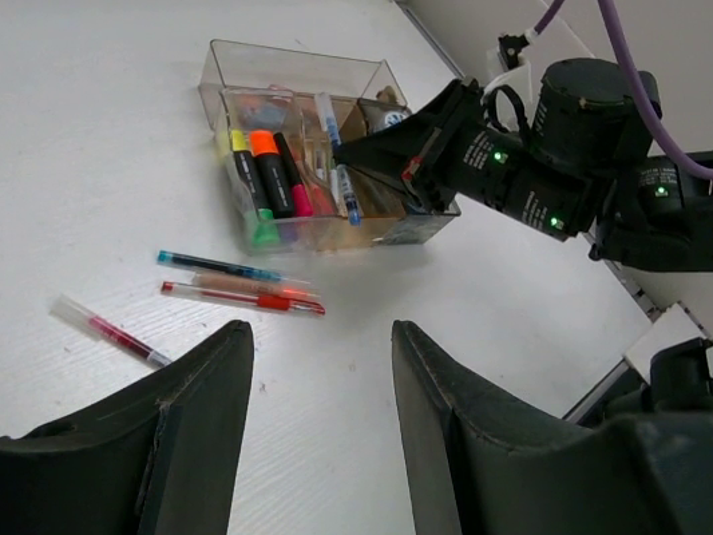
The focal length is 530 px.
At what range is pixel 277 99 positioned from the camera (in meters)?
0.580

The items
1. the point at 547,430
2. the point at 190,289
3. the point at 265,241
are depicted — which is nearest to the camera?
the point at 547,430

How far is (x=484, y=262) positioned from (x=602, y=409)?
0.693 ft

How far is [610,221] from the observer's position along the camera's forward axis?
0.360 meters

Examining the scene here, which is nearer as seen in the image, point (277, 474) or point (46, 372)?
point (46, 372)

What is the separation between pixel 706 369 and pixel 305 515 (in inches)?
14.96

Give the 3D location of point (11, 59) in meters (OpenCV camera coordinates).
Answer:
(-0.332, -0.200, 0.490)

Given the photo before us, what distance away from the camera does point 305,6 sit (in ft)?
2.502

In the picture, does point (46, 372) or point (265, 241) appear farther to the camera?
point (265, 241)

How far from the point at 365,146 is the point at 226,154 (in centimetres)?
15.6

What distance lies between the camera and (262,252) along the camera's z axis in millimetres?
501

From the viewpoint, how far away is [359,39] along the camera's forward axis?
0.777m

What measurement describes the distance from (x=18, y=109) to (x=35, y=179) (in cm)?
8.3

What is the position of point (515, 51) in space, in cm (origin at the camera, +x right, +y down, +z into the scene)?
(12.9, -17.5, 42.8)

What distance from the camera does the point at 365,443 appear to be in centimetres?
45.0

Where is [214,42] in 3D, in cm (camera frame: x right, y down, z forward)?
(-14.7, -23.3, 53.6)

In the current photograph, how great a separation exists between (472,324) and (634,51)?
1.493 ft

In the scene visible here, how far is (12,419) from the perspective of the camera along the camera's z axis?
0.343 meters

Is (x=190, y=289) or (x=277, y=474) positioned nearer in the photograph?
(x=277, y=474)

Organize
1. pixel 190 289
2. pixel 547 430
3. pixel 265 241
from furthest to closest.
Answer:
1. pixel 265 241
2. pixel 190 289
3. pixel 547 430

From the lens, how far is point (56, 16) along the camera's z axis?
0.543 metres

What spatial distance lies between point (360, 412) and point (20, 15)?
522 millimetres

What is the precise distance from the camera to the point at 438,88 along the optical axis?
31.55 inches
